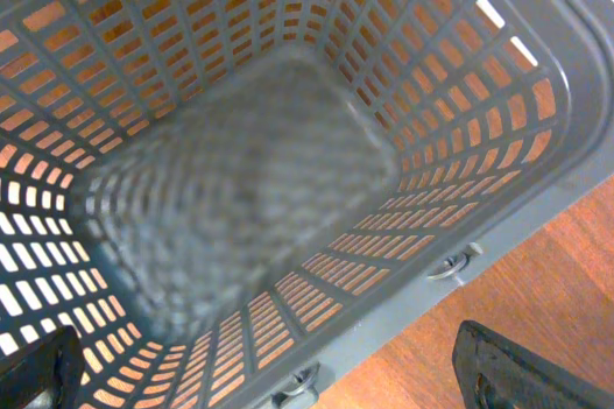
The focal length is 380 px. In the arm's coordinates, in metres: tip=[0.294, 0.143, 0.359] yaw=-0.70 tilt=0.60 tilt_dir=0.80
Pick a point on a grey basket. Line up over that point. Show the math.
Grey basket: pixel (217, 178)
Going straight down, the gripper lands at: (254, 282)
Gap right in the image: about -0.046 m
Gap up in the image: about 0.122 m
Image right, in the arm's axes = (cos(yaw), sin(yaw)) = (cos(-0.70), sin(-0.70)) = (0.765, -0.644)
Image up, in the arm's axes = (-sin(yaw), cos(yaw)) = (0.644, 0.765)
Move = gap right * image right + gap up * image up = -0.046 * (0.765, -0.644) + 0.122 * (0.644, 0.765) = (0.043, 0.123) m
Goal = tip + move = (0.294, 0.143) + (0.043, 0.123) = (0.337, 0.266) m
Distance to move = sqrt(0.043^2 + 0.123^2) = 0.130 m
Lined up already (within 0.02 m)? 0.130 >= 0.02, so no
